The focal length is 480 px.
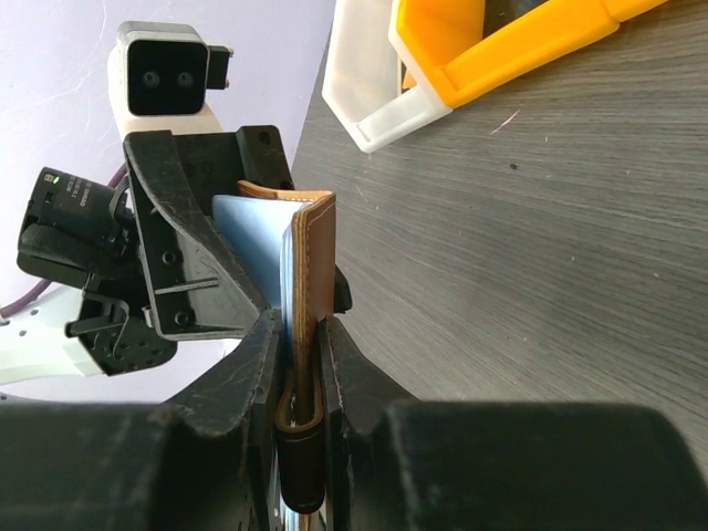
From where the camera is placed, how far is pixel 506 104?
334 mm

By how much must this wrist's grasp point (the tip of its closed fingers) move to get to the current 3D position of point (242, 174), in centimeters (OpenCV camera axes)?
(-4.2, -6.5, 9.7)

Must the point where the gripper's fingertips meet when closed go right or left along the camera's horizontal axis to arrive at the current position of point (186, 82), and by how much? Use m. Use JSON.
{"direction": "left", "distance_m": 0.073}

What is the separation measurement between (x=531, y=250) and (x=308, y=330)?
0.210 m

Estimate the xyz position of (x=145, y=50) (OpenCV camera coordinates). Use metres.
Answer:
(-0.102, -0.105, 0.224)

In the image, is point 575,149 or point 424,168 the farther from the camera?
point 424,168

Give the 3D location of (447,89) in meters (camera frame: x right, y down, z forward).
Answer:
(0.062, -0.118, 0.326)

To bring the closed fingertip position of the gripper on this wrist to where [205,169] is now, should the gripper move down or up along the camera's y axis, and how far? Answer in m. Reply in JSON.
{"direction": "up", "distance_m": 0.066}

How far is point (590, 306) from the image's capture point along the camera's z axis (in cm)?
25.3

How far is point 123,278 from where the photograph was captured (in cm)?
30.4

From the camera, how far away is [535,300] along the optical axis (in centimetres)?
28.4

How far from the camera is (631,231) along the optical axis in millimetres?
242

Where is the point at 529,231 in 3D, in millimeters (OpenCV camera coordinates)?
(104, -20, 297)

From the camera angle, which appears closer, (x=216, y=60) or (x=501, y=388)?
(x=216, y=60)

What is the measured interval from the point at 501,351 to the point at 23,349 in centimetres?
32.7

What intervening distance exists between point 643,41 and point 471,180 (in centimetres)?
12.6

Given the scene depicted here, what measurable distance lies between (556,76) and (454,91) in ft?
0.201

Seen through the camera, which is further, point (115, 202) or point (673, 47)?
point (115, 202)

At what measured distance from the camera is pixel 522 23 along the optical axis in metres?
0.267

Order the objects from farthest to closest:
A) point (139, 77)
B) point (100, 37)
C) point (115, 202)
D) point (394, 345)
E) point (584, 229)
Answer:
1. point (100, 37)
2. point (394, 345)
3. point (115, 202)
4. point (584, 229)
5. point (139, 77)

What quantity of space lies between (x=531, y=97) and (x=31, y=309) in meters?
0.381

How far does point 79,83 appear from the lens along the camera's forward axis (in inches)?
24.84

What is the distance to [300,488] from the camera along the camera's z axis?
10.4cm

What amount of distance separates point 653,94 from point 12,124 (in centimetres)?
72.5

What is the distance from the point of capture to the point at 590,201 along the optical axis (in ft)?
0.868

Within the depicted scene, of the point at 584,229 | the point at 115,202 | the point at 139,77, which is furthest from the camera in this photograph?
the point at 115,202

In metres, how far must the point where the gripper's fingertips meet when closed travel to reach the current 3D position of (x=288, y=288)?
0.034
